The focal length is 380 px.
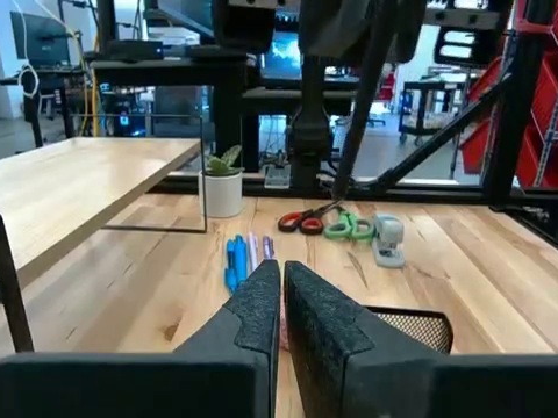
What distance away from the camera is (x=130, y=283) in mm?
441

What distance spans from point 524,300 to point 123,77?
1051 mm

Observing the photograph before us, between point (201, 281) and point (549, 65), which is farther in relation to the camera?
point (549, 65)

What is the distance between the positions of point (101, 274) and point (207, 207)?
23.1 cm

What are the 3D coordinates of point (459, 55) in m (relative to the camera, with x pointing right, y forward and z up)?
(0.120, 0.260, 0.103)

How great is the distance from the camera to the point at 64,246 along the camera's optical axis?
0.214 metres

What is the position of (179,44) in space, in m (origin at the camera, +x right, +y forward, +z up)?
(-0.285, 1.054, 0.469)

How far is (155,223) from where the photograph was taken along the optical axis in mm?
624

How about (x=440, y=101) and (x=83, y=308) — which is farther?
(x=440, y=101)

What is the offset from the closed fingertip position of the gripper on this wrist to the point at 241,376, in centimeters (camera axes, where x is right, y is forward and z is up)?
(-0.5, -7.6, 0.5)

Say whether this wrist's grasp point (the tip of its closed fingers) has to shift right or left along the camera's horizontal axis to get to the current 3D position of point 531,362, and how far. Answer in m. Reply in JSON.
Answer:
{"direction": "right", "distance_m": 0.022}

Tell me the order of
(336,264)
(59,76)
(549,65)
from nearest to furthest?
(336,264)
(549,65)
(59,76)

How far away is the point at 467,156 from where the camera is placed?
118.49 inches

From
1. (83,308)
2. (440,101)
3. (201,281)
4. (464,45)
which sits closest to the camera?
(464,45)

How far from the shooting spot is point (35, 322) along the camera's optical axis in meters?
0.364

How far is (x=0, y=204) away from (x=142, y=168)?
13.5 centimetres

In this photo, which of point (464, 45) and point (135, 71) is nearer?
point (464, 45)

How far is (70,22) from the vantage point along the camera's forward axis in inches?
146.53

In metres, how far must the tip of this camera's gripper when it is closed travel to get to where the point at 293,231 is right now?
0.499

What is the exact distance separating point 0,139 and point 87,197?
490.0 cm

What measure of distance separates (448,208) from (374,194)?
0.442ft

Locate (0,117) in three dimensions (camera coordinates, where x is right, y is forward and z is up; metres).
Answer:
(-3.680, 4.669, 1.209)

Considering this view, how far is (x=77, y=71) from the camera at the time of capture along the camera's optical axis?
335.9 centimetres

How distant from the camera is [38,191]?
297 millimetres

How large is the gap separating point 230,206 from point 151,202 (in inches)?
6.99

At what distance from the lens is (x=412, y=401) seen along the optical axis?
0.134 ft

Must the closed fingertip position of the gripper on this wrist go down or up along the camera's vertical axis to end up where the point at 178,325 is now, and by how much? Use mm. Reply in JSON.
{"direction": "down", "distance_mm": 98}
